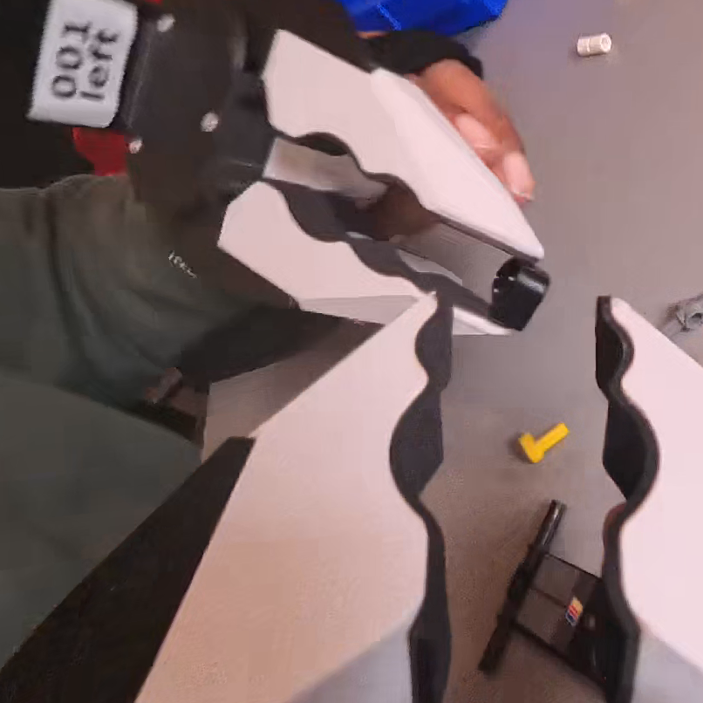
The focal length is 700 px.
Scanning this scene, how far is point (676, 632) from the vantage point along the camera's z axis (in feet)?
0.206

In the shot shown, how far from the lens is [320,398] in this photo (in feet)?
0.349

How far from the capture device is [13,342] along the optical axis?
0.441 metres

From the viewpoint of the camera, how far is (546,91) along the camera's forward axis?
13.67 inches

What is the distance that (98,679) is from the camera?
0.072 m

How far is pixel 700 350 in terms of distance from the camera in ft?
0.664

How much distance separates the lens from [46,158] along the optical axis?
1030 millimetres

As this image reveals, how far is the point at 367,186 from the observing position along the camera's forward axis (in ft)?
0.802

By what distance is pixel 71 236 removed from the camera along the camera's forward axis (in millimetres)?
446
